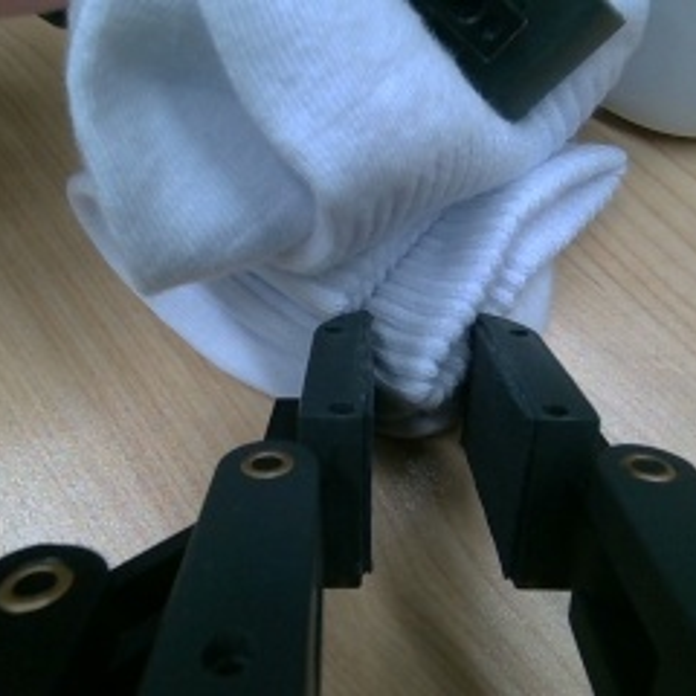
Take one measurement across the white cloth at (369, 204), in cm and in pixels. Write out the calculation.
True size ≈ 9.8 cm
Edges: (73, 204), (601, 204)
Size in pixels = 601 − 73 = 528 px
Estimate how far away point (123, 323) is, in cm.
11.8
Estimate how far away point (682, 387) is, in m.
0.113
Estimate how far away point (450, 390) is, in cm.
9.0
